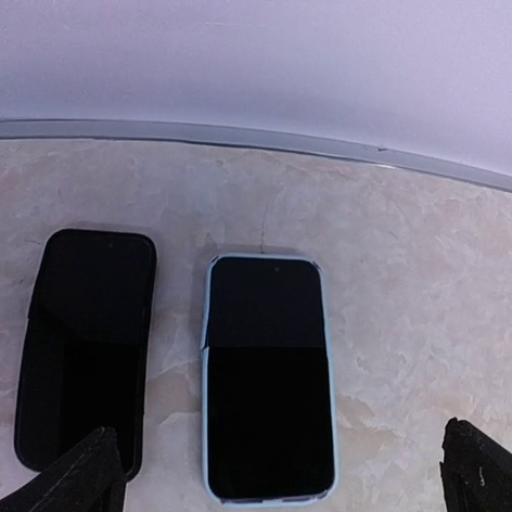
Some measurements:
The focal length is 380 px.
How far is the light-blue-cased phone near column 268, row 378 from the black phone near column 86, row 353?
~10.5 cm
